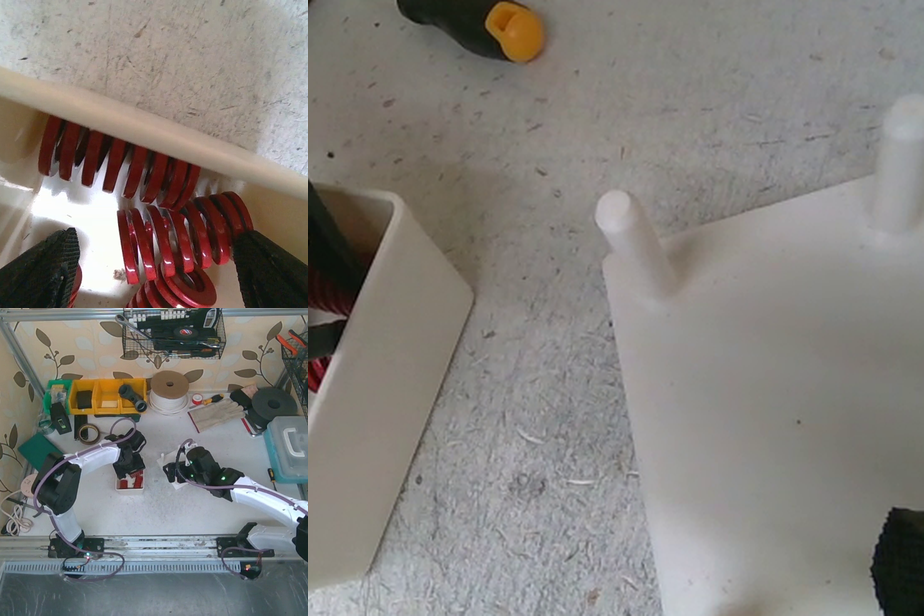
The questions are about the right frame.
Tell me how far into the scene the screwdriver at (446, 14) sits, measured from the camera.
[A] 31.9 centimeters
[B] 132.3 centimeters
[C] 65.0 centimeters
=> A
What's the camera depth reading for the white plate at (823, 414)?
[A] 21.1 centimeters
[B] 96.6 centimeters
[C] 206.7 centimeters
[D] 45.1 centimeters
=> A
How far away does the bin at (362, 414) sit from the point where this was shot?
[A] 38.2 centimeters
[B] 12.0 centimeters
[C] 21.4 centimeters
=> C
